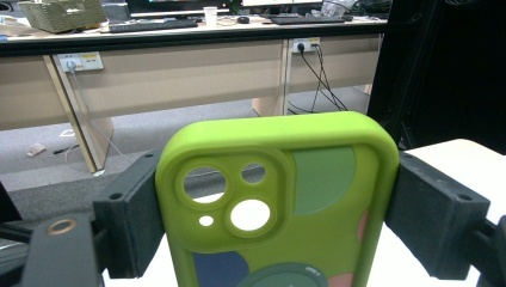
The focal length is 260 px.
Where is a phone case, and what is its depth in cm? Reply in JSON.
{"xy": [279, 229], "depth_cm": 8.9}
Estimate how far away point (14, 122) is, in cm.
131.0
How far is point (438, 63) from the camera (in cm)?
118.0
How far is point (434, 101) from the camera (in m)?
1.245
